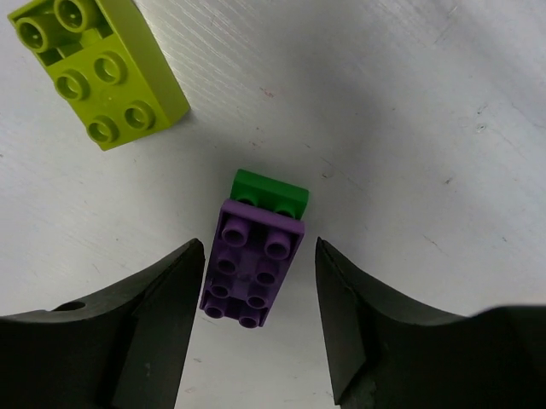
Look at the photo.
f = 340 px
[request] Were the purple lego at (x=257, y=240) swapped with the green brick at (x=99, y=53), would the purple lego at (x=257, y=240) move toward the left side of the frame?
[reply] yes
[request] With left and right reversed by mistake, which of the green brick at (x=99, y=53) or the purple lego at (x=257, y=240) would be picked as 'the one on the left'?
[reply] the purple lego
